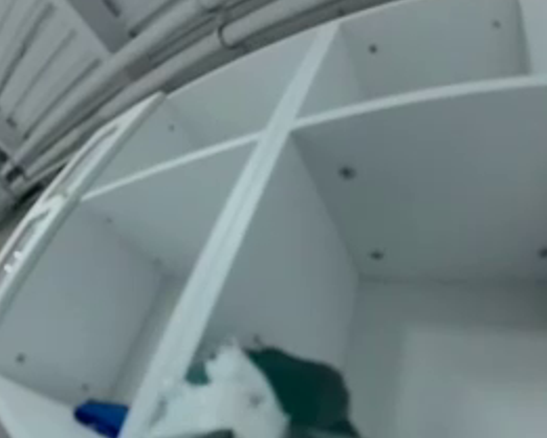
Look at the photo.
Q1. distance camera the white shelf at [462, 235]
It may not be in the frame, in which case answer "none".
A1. Approx. 11.6 in.

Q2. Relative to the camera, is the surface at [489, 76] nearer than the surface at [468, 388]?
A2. No.

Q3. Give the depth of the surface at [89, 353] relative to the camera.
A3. Approx. 18.0 in.

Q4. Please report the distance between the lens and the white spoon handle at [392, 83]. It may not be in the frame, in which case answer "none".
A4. none

